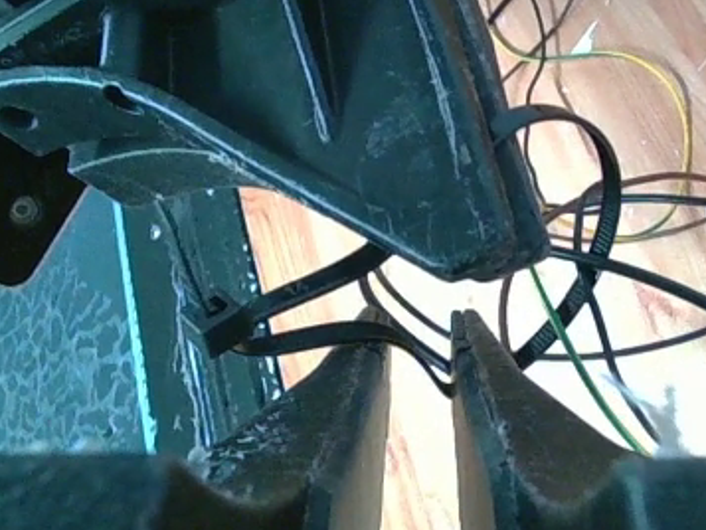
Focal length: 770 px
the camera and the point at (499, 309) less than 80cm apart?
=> Yes.
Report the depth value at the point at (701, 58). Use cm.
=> 28.1cm.
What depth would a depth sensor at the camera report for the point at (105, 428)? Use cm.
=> 55.0cm.
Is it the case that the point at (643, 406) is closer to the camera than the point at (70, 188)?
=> No.
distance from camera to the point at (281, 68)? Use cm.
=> 13.6cm.
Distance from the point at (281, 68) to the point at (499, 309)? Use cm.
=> 21.7cm.
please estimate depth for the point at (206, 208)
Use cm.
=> 50.8cm.
